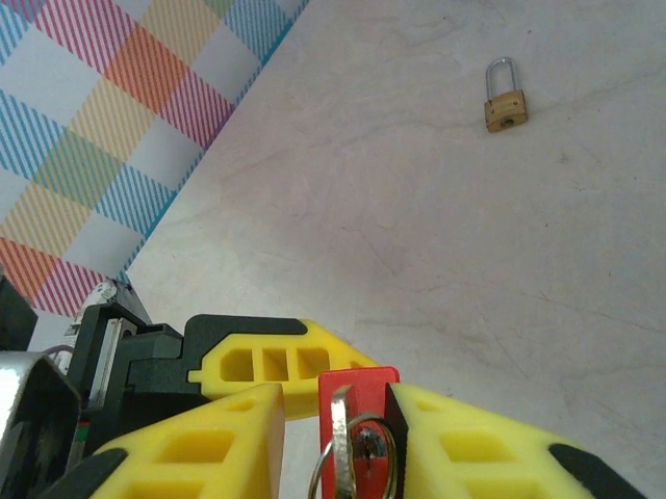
Q1. Guess how far the spot at pixel x=603, y=22 is from the lens. (in inches) Return JSON.
A1. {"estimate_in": 12.3}

Q2. Guess how far the spot at pixel x=376, y=408 is from the lens. (in inches) Return JSON.
A2. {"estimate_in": 3.9}

Q3. Guess how far the spot at pixel x=596, y=179 is from the lens. (in inches) Return JSON.
A3. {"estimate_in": 10.5}

Q4. Guess how far the spot at pixel x=232, y=121 is from the lens. (in inches) Return JSON.
A4. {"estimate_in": 24.5}

Q5. Guess how far the spot at pixel x=368, y=306 is from the lens. (in inches) Return JSON.
A5. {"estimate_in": 13.2}

Q6. Guess how far the spot at pixel x=30, y=208 is from the lens. (in inches) Return JSON.
A6. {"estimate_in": 22.2}

Q7. So how far away from us is the spot at pixel x=428, y=152 in this picture (inches)? Return JSON.
A7. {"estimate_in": 14.3}

Q8. Calculate the distance from the spot at pixel x=376, y=408 to the spot at pixel x=596, y=179. (in inches) Return JSON.
A8. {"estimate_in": 9.9}

